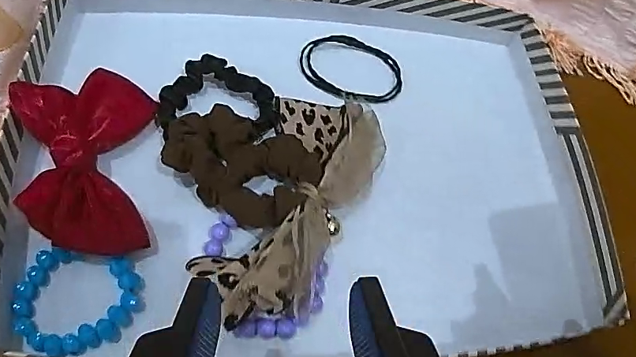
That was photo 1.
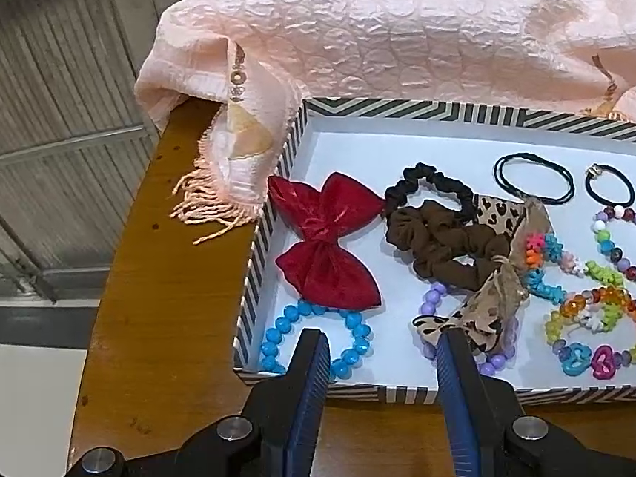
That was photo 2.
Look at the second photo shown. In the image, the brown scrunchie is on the right.
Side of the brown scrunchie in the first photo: left.
